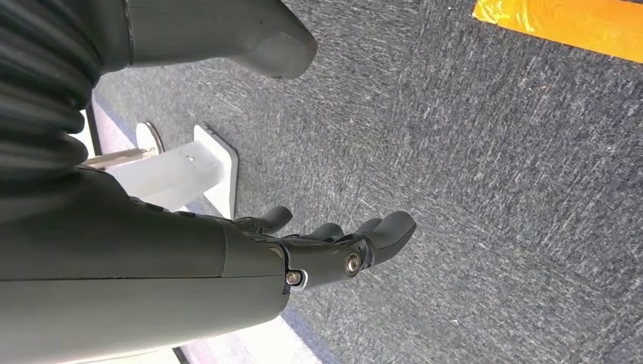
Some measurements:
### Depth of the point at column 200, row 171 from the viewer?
Depth: 119.0 centimeters.

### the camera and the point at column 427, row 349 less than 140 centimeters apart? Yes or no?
Yes

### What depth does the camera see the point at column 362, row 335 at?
Close to 97.6 centimeters.

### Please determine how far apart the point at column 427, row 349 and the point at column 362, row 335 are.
Roughly 22.2 centimeters.

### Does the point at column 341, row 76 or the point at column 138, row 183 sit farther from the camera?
My answer is the point at column 138, row 183.

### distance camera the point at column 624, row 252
Approximately 48.0 centimeters.

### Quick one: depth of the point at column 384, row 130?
Maybe 71.4 centimeters.

